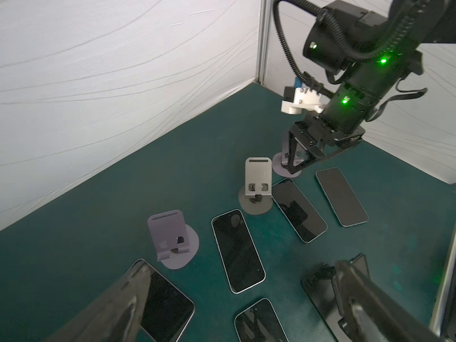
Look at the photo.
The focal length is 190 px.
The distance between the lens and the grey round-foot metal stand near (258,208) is 46 centimetres.
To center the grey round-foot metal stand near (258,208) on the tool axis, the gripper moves 4 centimetres right and 20 centimetres down.
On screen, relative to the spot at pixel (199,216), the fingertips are lower.
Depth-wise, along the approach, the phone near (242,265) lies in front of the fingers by 19 centimetres.
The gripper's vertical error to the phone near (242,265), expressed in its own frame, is 25 centimetres down.
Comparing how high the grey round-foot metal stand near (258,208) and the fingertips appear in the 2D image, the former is higher.
